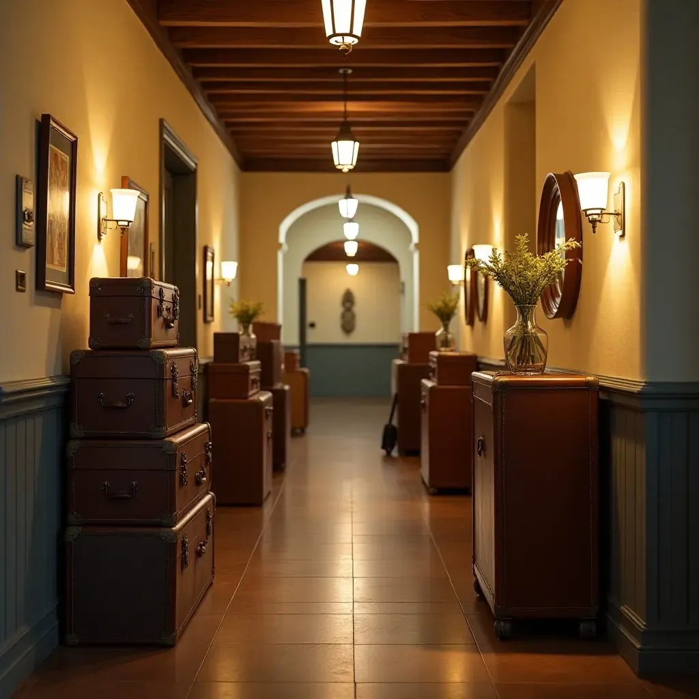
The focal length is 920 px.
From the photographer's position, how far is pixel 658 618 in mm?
3619

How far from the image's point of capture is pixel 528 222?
7.69 meters

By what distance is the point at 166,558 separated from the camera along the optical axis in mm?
3910

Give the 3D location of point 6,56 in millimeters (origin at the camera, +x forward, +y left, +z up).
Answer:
(3467, 1294, 1103)

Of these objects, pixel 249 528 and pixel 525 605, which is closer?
pixel 525 605

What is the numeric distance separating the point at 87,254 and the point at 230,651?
2.11 m

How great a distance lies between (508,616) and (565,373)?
3.89 ft

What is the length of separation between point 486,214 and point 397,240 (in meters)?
7.73

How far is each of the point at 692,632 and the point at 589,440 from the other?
34.4 inches

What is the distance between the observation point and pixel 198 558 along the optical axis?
4.43 meters

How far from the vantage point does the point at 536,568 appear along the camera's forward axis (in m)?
4.02

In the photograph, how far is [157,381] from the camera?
4.01 metres

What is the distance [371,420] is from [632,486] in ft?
35.1

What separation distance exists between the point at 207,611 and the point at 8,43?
2.62m

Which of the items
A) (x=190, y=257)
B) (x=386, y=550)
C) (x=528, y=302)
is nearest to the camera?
(x=528, y=302)

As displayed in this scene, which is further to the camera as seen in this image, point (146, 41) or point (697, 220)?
point (146, 41)

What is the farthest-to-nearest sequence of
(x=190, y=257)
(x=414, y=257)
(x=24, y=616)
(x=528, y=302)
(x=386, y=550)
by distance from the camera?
1. (x=414, y=257)
2. (x=190, y=257)
3. (x=386, y=550)
4. (x=528, y=302)
5. (x=24, y=616)

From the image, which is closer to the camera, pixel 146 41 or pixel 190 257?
pixel 146 41

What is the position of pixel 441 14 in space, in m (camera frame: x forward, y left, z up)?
(6.39, -0.64, 2.33)

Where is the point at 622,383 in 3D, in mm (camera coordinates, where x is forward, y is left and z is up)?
(3844, -1140, -144)

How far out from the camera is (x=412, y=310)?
16.9 m

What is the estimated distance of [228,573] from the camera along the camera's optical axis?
5.08m

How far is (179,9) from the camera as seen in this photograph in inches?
248
